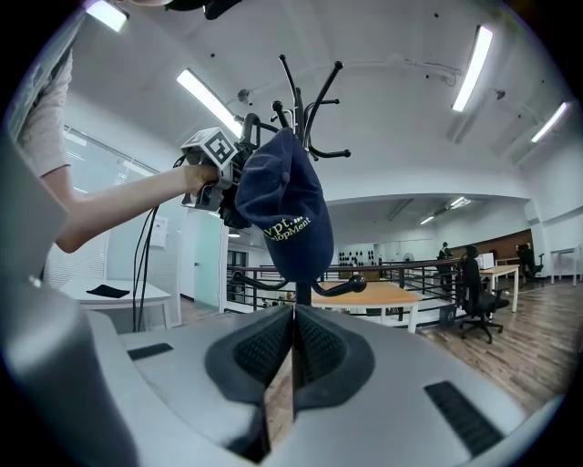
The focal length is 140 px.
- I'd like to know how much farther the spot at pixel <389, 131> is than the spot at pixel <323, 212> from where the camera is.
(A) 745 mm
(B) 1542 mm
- (B) 1542 mm
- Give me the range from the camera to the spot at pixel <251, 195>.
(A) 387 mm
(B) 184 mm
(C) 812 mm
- (B) 184 mm
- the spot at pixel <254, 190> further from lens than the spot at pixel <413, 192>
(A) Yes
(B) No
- (B) No
